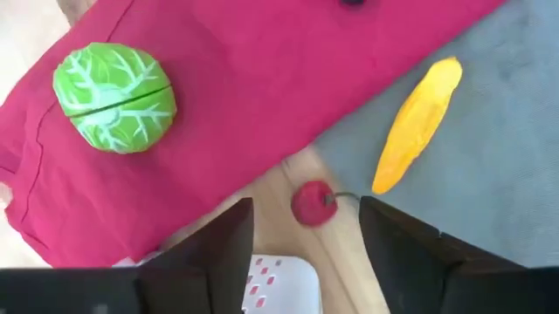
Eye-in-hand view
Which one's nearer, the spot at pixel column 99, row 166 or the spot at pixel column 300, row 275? spot at pixel column 300, row 275
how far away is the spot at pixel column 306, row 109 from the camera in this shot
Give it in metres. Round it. 0.13
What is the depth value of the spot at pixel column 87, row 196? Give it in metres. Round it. 0.18
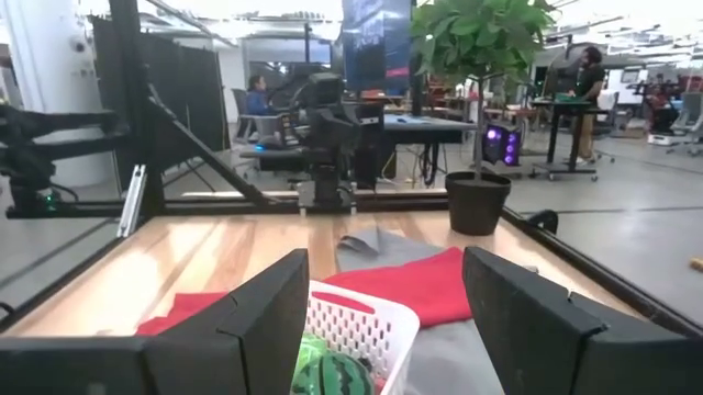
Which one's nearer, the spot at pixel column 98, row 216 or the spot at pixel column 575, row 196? spot at pixel column 98, row 216
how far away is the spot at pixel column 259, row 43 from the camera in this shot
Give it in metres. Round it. 4.40
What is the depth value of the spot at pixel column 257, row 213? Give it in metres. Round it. 0.75
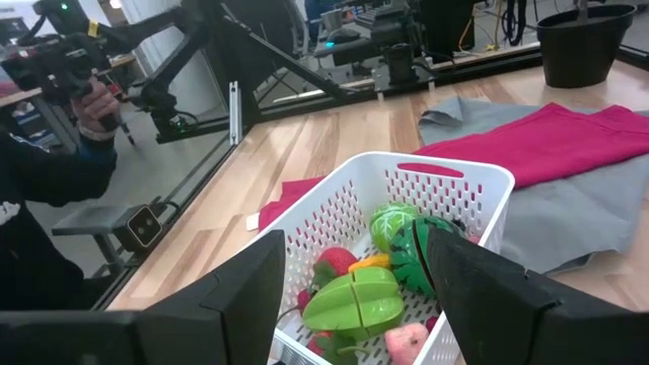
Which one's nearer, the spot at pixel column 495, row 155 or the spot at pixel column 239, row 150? spot at pixel column 495, row 155
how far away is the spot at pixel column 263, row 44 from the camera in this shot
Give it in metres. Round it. 0.70
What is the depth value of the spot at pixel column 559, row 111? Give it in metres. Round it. 0.45
